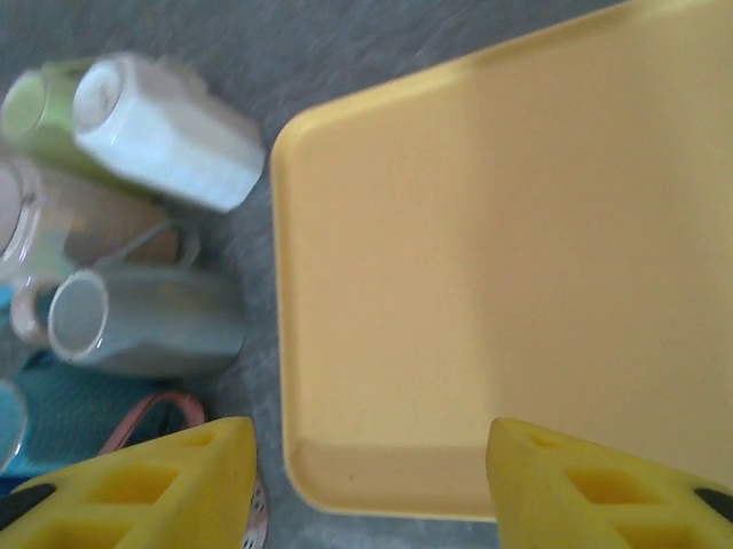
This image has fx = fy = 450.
Prompt: Reading the camera's view from left to right, is the gripper reached before the mug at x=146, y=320?
Response: no

Prompt: Should someone who says the mug appears right of the gripper in the wrist camera view be corrected?
Response: yes

